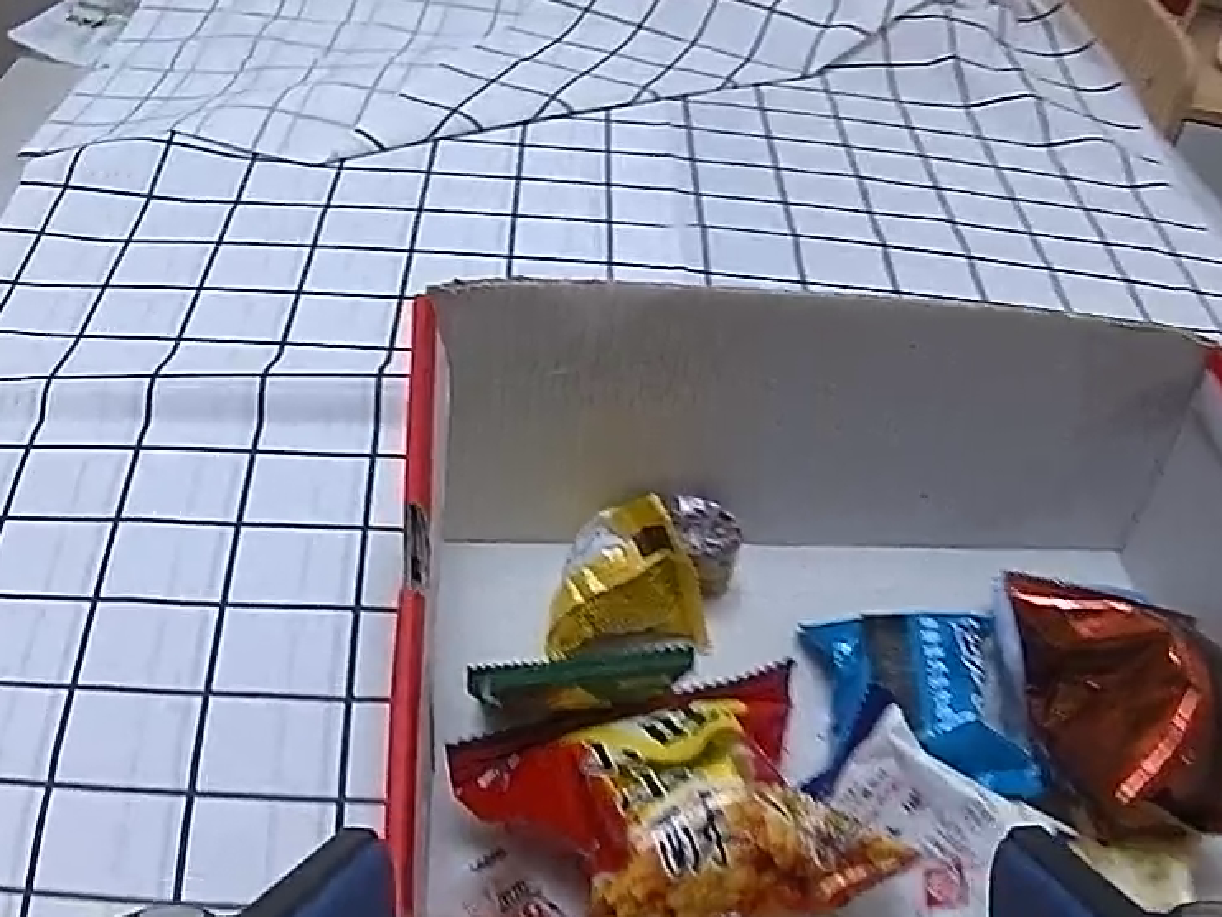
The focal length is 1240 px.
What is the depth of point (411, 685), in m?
0.265
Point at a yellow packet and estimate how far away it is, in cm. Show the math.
Pixel: (629, 576)
Edge pixels: (560, 579), (695, 566)
Span in the image = sqrt((695 - 560)**2 + (579 - 566)**2) = 136 px
Real span ~ 4.3 cm
Distance from the camera = focal length * real span / span in the image = 1240 * 4.3 / 136 = 39.2 cm
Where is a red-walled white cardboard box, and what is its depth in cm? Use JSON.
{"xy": [894, 449], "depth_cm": 43.0}
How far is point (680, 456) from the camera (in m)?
0.420
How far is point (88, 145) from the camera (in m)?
0.566
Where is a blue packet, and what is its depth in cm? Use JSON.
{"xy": [932, 657], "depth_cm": 38.6}
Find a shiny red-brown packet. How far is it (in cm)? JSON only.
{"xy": [1133, 703], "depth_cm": 34.8}
